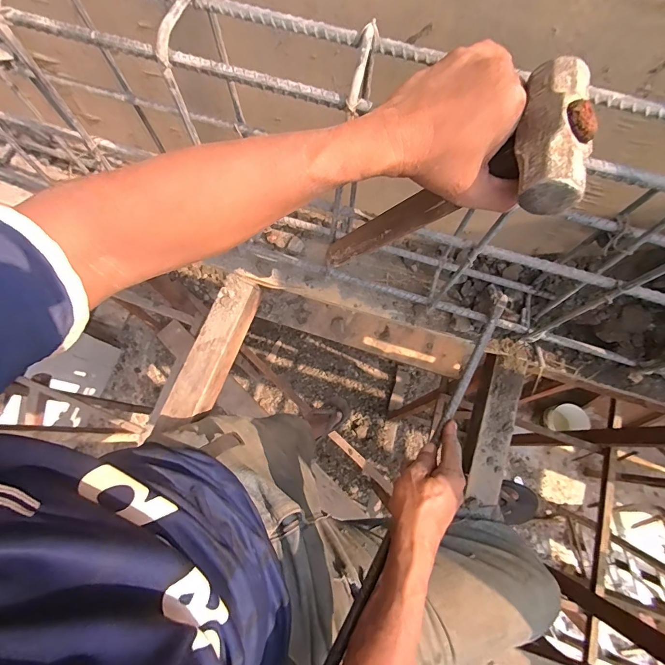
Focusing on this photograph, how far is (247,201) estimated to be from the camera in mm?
276

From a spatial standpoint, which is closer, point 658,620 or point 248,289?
point 248,289

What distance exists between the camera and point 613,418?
5.364ft

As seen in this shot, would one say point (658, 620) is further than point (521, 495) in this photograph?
Yes

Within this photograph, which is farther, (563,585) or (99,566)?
(563,585)

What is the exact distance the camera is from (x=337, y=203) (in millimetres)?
431

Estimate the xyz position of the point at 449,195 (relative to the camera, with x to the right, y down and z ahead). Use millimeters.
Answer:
(88, -103, 289)

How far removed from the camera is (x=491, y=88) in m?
0.252

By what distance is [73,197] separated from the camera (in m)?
0.251

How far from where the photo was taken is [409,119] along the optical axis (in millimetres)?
274

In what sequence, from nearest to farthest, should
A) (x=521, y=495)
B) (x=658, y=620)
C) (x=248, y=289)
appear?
1. (x=248, y=289)
2. (x=521, y=495)
3. (x=658, y=620)

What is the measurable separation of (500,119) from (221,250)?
22.1 centimetres

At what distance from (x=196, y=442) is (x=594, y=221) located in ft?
1.817

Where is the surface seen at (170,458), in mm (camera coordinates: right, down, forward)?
(-189, 147, 447)

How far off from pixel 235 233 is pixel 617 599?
92.25 inches

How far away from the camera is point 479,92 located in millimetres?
255

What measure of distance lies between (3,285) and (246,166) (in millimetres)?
161

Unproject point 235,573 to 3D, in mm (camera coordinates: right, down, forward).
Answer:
(-87, 215, 343)

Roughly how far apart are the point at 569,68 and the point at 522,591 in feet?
1.796

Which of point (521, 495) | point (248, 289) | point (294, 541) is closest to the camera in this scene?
point (294, 541)

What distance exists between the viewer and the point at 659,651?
3.667ft

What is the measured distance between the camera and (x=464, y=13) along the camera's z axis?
347 mm

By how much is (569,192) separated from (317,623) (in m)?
0.478
